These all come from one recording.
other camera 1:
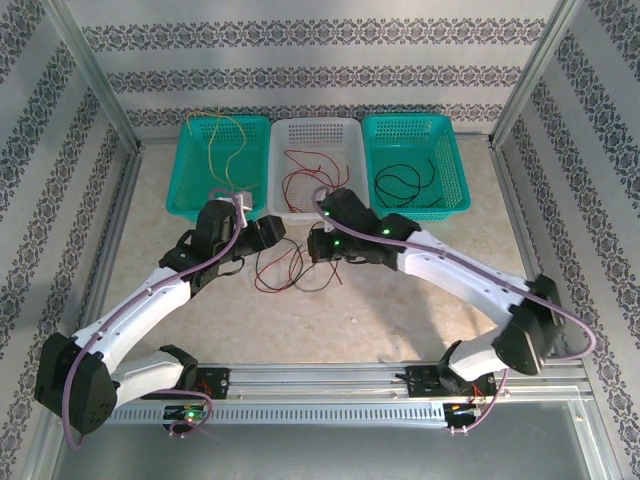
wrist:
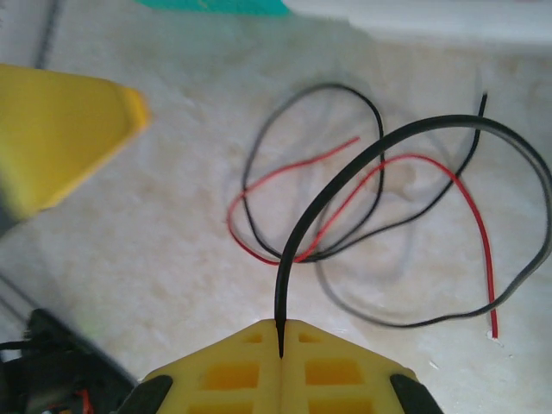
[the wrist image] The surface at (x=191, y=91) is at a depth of 35.8 centimeters.
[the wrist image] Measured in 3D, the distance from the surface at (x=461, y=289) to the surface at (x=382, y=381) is 20.7 centimeters.
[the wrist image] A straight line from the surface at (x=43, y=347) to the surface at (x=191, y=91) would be 35.4 centimeters long.
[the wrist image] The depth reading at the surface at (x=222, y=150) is 33.4 centimeters.
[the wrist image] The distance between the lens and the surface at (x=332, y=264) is 27.7 centimeters.
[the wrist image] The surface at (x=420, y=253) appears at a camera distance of 24.8 centimeters.
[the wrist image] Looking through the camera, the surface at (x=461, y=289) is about 23.5 centimeters away.
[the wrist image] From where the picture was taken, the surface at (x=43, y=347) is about 40.8 centimeters away.
